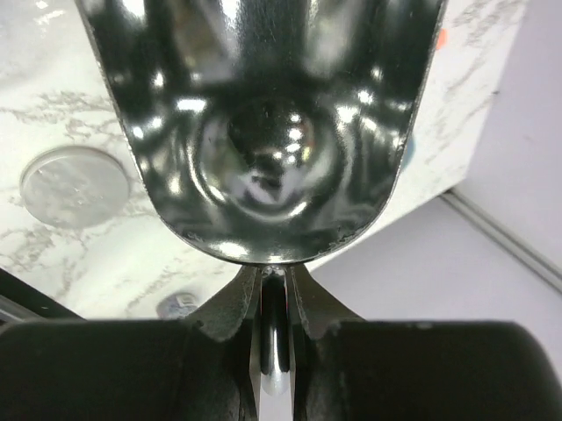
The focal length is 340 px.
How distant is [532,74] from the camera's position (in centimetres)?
49.8

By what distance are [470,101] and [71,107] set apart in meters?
0.55

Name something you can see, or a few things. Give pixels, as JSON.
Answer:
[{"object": "metal scoop", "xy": [264, 132]}]

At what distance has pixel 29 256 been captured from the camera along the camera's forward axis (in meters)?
0.34

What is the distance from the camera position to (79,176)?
298 millimetres

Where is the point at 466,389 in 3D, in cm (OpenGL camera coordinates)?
(1.6, -1.6, -2.9)

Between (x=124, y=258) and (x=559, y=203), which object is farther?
(x=559, y=203)

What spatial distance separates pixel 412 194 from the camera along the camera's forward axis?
648 millimetres

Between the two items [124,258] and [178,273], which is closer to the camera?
[124,258]

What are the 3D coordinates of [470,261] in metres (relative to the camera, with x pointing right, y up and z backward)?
(0.377, -0.100, -0.673)

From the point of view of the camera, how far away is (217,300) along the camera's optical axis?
8.9 centimetres

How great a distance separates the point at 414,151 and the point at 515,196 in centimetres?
23.8

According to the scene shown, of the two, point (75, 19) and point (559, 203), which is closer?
point (75, 19)

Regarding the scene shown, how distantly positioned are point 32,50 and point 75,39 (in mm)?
29

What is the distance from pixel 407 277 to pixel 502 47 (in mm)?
418

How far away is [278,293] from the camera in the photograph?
103mm

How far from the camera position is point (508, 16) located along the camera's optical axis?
454 millimetres

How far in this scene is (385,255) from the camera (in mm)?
714
